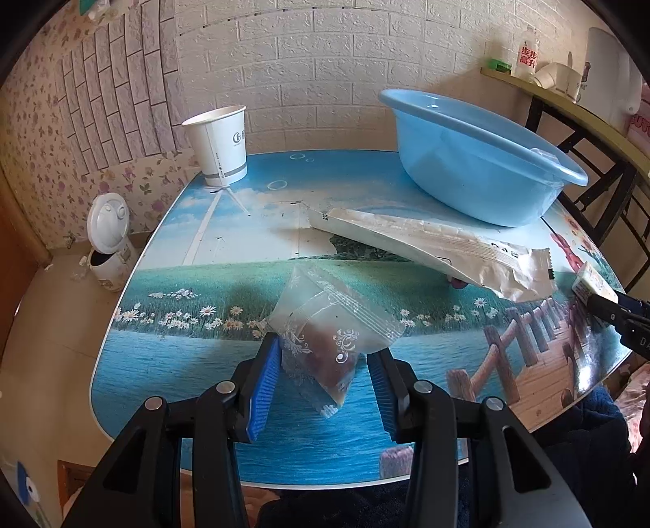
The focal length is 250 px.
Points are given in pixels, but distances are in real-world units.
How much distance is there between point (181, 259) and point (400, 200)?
0.668 feet

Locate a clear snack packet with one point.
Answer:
(330, 337)

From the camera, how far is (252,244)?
7.37 inches

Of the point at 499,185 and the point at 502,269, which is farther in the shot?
the point at 499,185

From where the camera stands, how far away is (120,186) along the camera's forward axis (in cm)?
72.0

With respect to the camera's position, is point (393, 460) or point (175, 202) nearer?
point (393, 460)

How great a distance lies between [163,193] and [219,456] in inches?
39.65

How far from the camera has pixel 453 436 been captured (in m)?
0.05

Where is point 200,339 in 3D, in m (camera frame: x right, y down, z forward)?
(-0.074, 0.038, 0.134)

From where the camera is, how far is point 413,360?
0.12m

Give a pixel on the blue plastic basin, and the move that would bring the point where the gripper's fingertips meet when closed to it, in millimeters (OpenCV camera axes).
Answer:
[479,162], offset (121, -123, 22)

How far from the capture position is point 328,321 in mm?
110

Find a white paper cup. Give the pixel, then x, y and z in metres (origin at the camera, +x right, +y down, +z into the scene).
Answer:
(219,143), at (-0.108, -0.135, 0.215)

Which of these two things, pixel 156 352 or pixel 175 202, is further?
pixel 175 202

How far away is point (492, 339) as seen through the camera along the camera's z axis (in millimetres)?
130

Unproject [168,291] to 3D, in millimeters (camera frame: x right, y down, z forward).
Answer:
(-114, 12, 157)

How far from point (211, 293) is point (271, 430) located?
0.10 m

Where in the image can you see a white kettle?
[603, 81]

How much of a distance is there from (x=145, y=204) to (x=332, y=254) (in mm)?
1014

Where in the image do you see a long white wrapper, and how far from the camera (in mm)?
(430, 247), 146 mm

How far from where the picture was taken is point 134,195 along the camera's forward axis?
76.3cm

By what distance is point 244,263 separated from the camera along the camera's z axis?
17.3 cm
